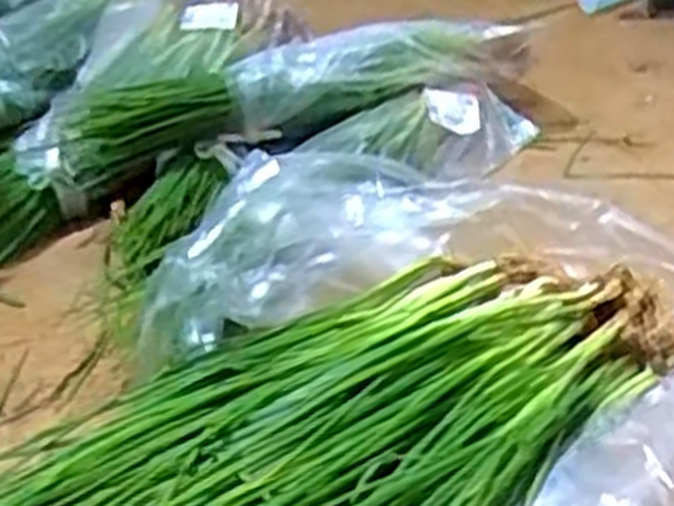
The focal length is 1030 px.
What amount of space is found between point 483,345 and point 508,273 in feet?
0.42

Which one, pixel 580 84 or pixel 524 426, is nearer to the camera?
pixel 524 426

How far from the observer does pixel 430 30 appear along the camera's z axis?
48.12 inches

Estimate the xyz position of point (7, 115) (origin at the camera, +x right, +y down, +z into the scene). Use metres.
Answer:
(-0.443, -0.184, 1.382)

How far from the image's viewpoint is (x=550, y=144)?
1205mm

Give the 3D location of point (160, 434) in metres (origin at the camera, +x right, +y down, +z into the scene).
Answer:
(-0.133, 0.136, 0.775)

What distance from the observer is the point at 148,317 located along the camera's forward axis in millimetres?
858

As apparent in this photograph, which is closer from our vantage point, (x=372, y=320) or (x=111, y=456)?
(x=111, y=456)

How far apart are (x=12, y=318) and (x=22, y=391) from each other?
0.15 metres

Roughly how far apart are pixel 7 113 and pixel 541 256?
2.656ft

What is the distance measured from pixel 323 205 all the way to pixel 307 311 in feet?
0.30

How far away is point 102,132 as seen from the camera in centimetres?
108.1

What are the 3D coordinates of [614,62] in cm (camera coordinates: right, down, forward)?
(38.3, -26.3, 142.0)

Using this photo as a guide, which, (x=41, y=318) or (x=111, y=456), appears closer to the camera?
(x=111, y=456)

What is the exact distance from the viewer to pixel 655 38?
146.4 cm

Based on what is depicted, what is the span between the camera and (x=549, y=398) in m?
0.74

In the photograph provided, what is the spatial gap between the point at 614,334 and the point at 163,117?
0.56m

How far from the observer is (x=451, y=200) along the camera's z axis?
0.88 meters

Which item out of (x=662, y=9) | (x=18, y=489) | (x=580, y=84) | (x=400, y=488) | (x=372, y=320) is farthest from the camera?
(x=662, y=9)

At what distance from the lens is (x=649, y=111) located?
1338 millimetres

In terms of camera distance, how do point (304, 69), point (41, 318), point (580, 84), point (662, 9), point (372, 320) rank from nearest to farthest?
point (372, 320), point (41, 318), point (304, 69), point (580, 84), point (662, 9)

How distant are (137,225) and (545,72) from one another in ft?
1.94

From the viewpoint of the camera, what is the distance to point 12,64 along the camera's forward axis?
142.3cm
